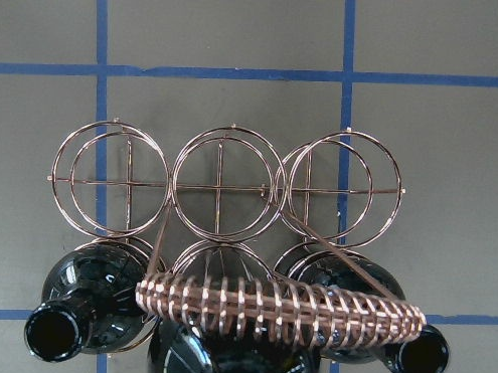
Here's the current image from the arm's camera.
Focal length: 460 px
Along its longest axis, the handle seen at (284, 311) measures 9.4 cm.
The picture puts the handle seen at (284, 311) at a depth of 14.7 cm.
